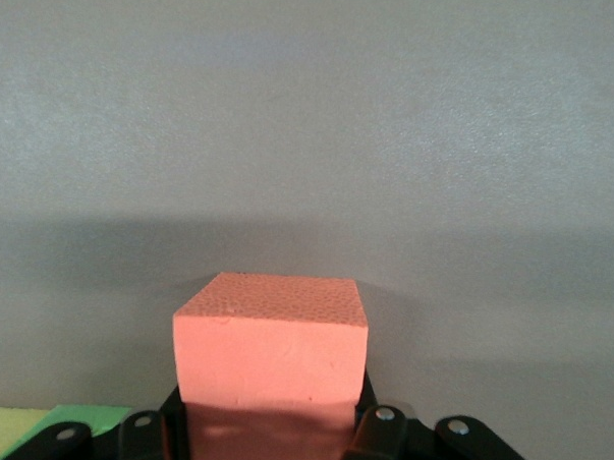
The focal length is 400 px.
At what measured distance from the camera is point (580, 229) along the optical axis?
0.167 m

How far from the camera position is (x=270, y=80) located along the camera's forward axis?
16.6 cm

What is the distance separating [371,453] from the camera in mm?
90

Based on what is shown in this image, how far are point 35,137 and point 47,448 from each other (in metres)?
0.133

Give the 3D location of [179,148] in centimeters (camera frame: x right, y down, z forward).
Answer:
(-5.5, -3.5, 17.0)

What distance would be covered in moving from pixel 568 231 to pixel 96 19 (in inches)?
8.70

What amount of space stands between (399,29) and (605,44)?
8.3 cm

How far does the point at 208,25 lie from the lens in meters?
0.165

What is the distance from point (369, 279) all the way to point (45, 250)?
14.8 cm

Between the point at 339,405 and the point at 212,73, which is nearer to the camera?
the point at 339,405

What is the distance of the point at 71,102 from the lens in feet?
0.558

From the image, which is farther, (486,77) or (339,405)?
(486,77)

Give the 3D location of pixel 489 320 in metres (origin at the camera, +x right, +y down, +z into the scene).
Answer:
(0.080, 0.040, 0.173)

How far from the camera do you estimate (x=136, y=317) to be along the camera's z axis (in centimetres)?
18.0

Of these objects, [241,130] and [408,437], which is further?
[241,130]

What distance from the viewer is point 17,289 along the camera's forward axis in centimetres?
18.1

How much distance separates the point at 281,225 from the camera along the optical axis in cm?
17.2

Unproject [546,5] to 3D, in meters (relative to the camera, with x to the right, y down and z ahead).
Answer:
(0.096, -0.090, 0.159)

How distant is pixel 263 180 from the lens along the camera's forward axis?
170 mm

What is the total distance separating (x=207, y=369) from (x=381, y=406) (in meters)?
0.053
